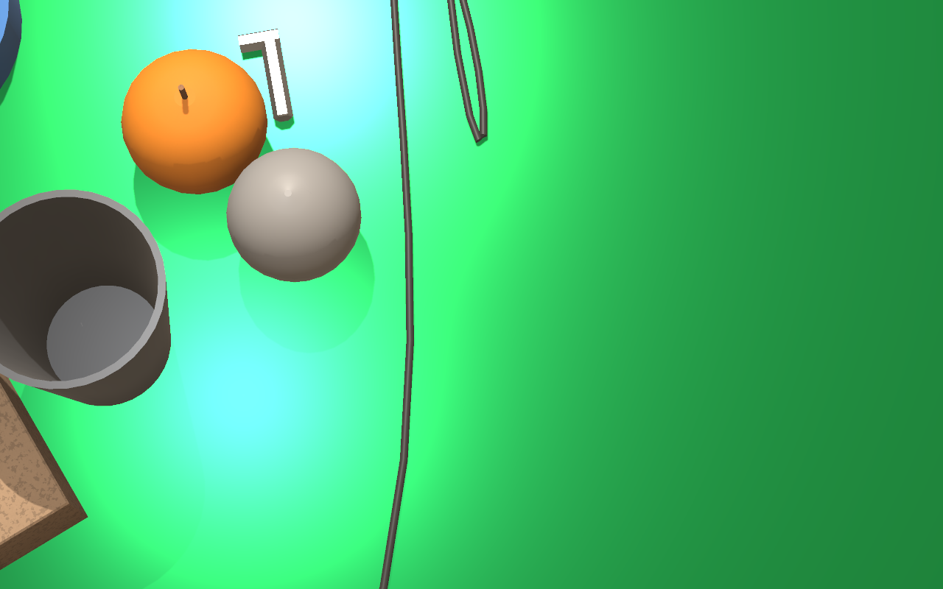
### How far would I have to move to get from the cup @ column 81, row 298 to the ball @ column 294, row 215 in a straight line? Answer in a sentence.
The estimated distance from the ball @ column 294, row 215 to the cup @ column 81, row 298 is 0.111 meters.

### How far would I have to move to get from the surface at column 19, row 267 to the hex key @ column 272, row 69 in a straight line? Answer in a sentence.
The estimated distance from the hex key @ column 272, row 69 to the surface at column 19, row 267 is 0.149 meters.

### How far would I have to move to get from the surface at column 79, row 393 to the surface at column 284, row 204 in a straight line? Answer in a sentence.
The estimated distance from the surface at column 284, row 204 to the surface at column 79, row 393 is 0.111 meters.

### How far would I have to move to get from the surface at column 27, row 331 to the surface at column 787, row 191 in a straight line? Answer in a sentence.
The estimated distance from the surface at column 787, row 191 to the surface at column 27, row 331 is 0.334 meters.

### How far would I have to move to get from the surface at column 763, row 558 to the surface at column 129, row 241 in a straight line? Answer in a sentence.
The estimated distance from the surface at column 129, row 241 to the surface at column 763, row 558 is 0.292 meters.

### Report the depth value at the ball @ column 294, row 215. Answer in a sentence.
The distance from the camera to the ball @ column 294, row 215 is 0.697 meters.

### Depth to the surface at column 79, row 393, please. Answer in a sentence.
In camera coordinates, the surface at column 79, row 393 has a depth of 0.667 meters.

